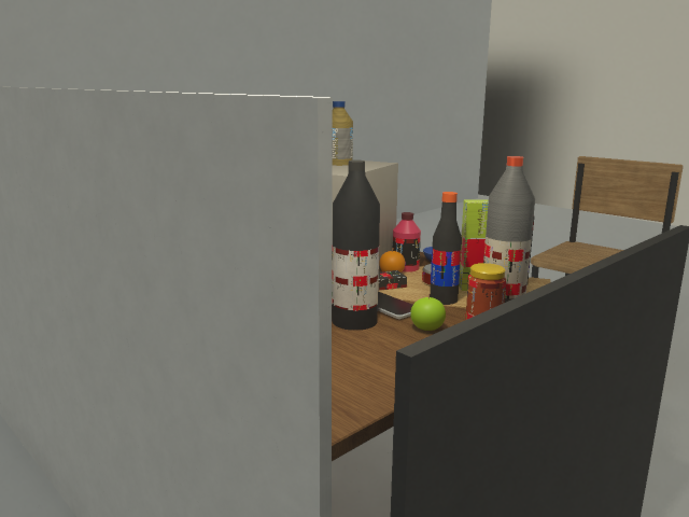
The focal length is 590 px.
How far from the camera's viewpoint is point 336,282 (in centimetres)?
110.6

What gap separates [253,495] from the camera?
87.6cm

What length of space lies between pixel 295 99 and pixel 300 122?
25 millimetres

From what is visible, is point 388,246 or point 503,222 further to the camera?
point 388,246

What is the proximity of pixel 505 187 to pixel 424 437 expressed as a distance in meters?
0.624

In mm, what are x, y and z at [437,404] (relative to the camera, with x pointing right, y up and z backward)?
(100, -157, -638)

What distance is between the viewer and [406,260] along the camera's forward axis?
4.740 ft

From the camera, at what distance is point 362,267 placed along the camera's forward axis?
1080mm

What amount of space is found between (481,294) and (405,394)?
535 millimetres

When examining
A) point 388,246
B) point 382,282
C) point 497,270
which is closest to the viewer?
point 497,270

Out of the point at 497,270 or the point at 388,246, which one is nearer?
the point at 497,270

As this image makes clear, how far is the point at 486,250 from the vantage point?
117.3cm

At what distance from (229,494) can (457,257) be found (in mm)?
623

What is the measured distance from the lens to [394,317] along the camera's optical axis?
1.164 meters

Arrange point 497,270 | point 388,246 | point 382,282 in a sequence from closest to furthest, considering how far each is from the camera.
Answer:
point 497,270 → point 382,282 → point 388,246

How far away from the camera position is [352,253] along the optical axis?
107.1 cm

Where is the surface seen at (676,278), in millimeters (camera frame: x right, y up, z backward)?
(646, -39, -1146)

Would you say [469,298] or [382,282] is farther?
[382,282]

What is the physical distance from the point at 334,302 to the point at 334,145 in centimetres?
43.5

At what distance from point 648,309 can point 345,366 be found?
0.565m

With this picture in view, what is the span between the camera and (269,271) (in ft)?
2.413

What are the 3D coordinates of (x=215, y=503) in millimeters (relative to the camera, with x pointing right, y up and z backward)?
(-211, -402, -975)

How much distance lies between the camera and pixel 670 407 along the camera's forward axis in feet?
7.222
